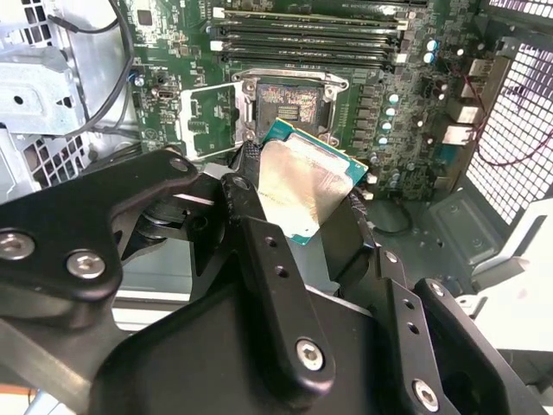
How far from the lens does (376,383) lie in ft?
0.23

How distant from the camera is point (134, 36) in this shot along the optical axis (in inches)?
11.11

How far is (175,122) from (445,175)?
266 mm

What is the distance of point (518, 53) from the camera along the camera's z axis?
9.73 inches

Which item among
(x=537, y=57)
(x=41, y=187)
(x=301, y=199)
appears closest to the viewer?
(x=301, y=199)

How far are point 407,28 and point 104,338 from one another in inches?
11.68

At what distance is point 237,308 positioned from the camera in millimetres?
74

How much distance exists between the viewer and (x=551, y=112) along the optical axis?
214 mm

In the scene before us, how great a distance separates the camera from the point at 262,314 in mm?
69

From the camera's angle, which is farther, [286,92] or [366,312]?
[286,92]

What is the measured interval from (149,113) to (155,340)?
29.9 centimetres

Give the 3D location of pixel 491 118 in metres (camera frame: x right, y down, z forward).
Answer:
(0.175, -0.071, 0.275)

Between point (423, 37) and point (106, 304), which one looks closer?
point (106, 304)

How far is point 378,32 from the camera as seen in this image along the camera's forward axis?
0.27 meters

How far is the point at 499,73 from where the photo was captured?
265 millimetres

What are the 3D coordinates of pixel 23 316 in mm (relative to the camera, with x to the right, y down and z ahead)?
(-43, 19, 58)

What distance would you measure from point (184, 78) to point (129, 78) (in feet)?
0.16

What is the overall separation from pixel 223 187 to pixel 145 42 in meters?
0.24

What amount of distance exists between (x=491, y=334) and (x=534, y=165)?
133 millimetres

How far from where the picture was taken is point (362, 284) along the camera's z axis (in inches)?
4.26

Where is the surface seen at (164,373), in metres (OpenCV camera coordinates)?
(-0.018, 0.028, 0.056)

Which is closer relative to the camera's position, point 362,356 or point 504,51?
point 362,356

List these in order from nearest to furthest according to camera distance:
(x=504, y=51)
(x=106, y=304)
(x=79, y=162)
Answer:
(x=106, y=304) < (x=504, y=51) < (x=79, y=162)
